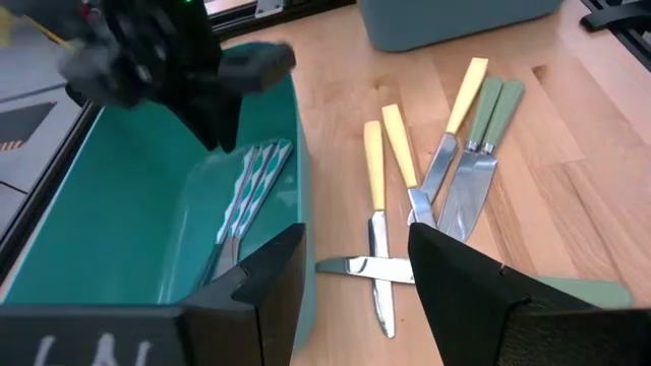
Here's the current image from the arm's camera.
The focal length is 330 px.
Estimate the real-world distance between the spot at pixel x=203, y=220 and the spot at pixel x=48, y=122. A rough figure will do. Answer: ~107 in
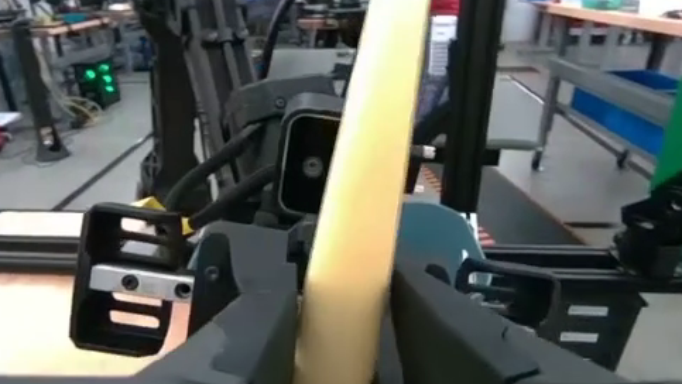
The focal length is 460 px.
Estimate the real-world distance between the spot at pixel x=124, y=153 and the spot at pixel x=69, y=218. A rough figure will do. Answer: ~116 in
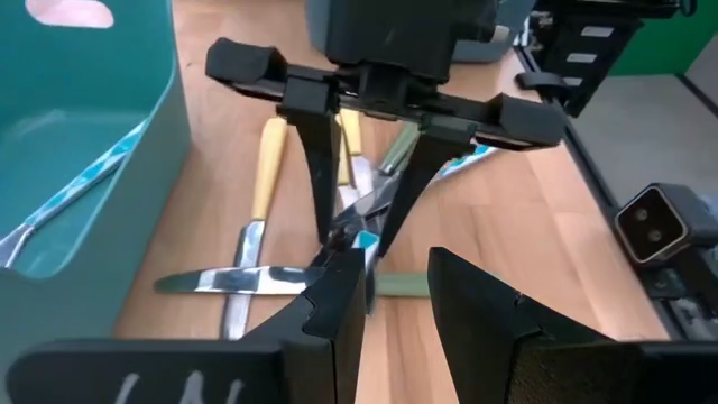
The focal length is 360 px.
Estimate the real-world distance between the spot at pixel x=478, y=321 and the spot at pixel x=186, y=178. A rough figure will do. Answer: ~11 in
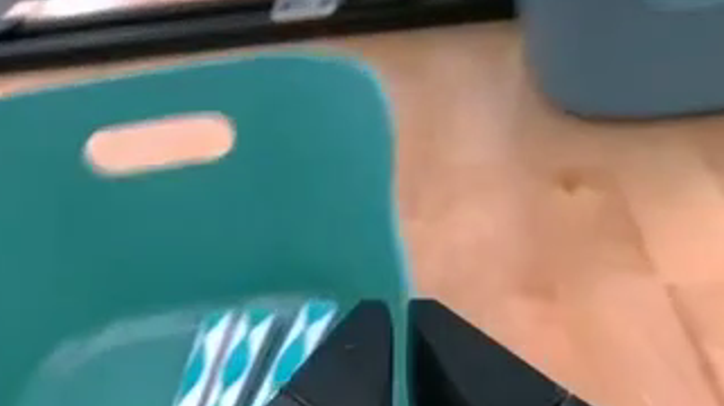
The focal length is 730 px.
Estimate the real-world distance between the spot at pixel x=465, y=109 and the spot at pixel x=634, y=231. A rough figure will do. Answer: ~6 in
